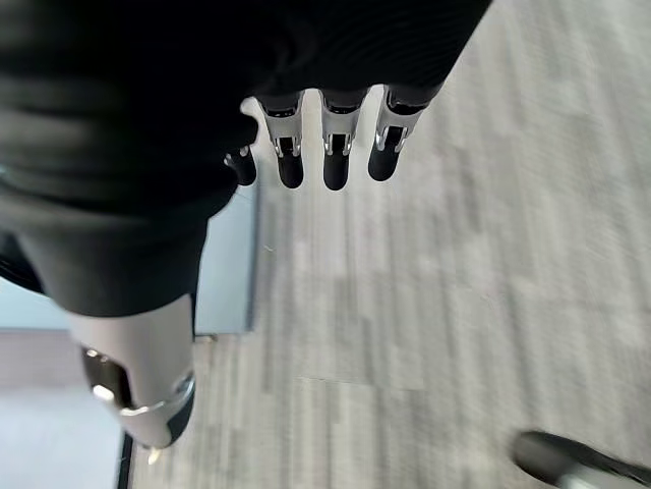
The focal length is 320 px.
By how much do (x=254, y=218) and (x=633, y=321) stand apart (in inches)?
32.50

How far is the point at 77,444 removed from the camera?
1013mm

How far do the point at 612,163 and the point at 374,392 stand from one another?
644 mm

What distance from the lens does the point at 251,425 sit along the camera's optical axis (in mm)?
1015

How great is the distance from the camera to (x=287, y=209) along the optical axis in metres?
1.040

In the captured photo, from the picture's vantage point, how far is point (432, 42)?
6.9 cm

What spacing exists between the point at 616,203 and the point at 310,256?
26.28 inches

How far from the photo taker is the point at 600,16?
1.890 ft

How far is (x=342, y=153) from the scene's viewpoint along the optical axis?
0.160 meters

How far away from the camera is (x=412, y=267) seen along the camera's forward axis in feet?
2.452

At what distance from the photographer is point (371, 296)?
80.8 cm

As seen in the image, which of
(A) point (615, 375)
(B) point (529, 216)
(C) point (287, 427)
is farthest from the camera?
(C) point (287, 427)

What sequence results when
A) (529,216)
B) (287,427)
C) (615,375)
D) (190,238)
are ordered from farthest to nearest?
(287,427) > (529,216) > (615,375) > (190,238)

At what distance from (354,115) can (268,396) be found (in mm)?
993

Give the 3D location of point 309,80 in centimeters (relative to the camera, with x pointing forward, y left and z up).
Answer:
(7.3, 0.0, 4.0)

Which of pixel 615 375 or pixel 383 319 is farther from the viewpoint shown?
pixel 383 319

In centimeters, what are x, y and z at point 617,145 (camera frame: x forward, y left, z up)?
(54.2, -52.6, 19.4)

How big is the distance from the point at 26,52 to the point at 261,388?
3.500 feet

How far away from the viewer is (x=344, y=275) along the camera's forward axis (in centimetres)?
86.9

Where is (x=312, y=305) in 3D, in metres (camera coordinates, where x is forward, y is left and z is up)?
(0.928, -0.009, -0.133)

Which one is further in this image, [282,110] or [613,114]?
[613,114]

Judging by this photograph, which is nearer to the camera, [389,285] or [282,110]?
[282,110]

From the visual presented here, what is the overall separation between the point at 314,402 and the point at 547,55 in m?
0.945
